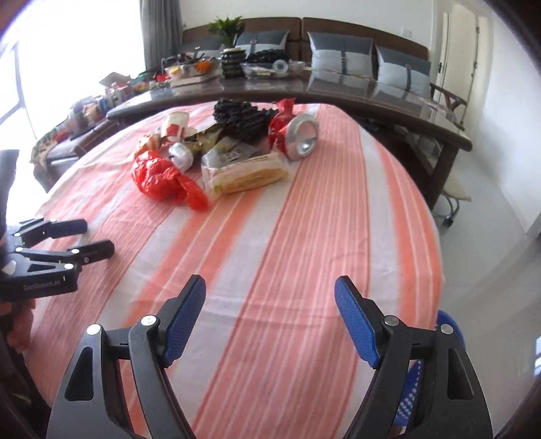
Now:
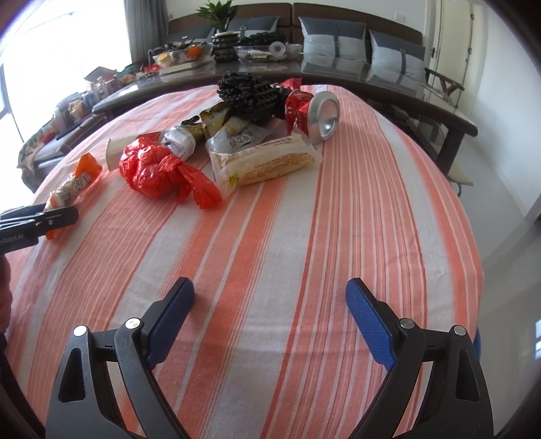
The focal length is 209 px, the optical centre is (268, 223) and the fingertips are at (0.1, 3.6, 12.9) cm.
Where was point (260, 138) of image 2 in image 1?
[247, 155]
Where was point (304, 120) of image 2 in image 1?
[283, 140]
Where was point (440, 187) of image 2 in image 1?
[408, 199]
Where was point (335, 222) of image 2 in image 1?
[296, 224]
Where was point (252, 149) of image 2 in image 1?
[234, 165]
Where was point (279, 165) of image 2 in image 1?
[257, 178]
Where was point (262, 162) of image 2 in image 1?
[242, 175]
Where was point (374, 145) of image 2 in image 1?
[348, 160]
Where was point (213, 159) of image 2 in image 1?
[204, 172]
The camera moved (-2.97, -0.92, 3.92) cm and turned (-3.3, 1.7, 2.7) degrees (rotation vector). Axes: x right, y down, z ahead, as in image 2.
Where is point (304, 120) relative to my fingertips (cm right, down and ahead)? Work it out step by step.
Match in image 1: (283, 140)
Lens distortion: too large to triangulate
Depth by eye ≈ 18.3 cm
Right of the camera ≈ 3.5 cm
Down from the camera ≈ -9.9 cm
From the fingertips = (right, down, depth) - fingertips = (3.5, -9.9, 18.3) - (0.1, 3.6, 12.9) = (3.4, -13.5, 5.4) cm
Between the fingers? no
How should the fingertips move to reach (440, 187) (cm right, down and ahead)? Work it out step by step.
Match in image 1: (408, 199)
Lens distortion: too large to triangulate
Depth by eye ≈ 16.2 cm
Right of the camera ≈ 18.1 cm
Down from the camera ≈ -3.8 cm
From the fingertips = (right, down, depth) - fingertips = (18.1, -3.8, 16.2) - (0.1, 3.6, 12.9) = (18.0, -7.4, 3.3) cm
Between the fingers? no
